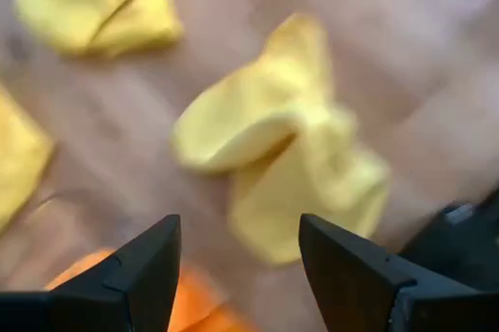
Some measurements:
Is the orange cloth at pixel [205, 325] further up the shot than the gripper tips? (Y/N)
N.
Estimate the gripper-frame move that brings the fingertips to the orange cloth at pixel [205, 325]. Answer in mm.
Left: 19 mm, down: 152 mm, forward: 102 mm.
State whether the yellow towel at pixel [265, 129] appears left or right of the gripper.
Right.
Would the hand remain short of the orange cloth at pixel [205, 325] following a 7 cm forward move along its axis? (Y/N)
Y.
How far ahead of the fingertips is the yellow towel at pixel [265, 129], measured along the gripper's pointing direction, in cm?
About 10.5 cm.
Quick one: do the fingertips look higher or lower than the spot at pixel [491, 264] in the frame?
Higher.
